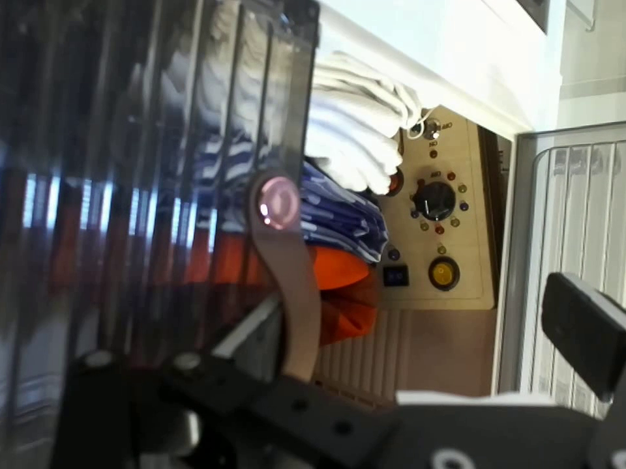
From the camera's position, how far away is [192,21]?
0.14 metres

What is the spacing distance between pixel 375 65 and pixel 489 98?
85 mm

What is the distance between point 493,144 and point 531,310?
0.358 feet

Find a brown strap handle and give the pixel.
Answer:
(294, 280)

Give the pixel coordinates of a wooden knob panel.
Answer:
(469, 280)

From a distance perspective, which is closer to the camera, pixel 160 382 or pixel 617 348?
pixel 160 382

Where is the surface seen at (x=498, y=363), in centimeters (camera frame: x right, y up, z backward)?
(11.7, -8.1, -29.9)

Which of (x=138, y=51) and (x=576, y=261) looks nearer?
(x=138, y=51)

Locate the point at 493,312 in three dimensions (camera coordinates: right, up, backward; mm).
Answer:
(118, -51, -310)

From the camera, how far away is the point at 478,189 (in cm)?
31.5

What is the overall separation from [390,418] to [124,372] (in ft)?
0.19

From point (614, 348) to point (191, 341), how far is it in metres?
0.11

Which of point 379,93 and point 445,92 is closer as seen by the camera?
point 445,92

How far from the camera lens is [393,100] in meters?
0.28

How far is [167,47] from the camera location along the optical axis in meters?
0.13

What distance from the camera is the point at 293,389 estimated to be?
0.09m

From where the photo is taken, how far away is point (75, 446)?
83 millimetres

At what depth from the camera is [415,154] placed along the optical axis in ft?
1.15

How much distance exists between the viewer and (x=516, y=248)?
29.3cm
